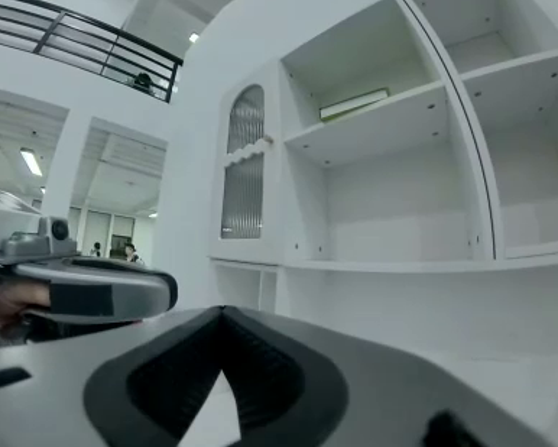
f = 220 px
Question: Which is farther away in this picture, the point at (201, 125) or the point at (378, 117)?
Answer: point at (201, 125)

Question: How far off is the point at (117, 106) from whoever took this picture (inches)?
Answer: 60.3

Question: Please tell me whether the point at (143, 204) or the point at (253, 148) is farther from the camera.
Answer: point at (143, 204)

Question: What's the depth of the point at (411, 297) in this frame (inches)?
Answer: 21.9

Question: Camera distance of the point at (305, 272) (inches)?
Answer: 23.3

Question: Straight-line distance, the point at (305, 272) to the point at (201, 125) (inches)?
Answer: 55.0

Question: Calculate the distance from the point at (117, 106) to the point at (253, 148). In inches, please.
Answer: 76.0

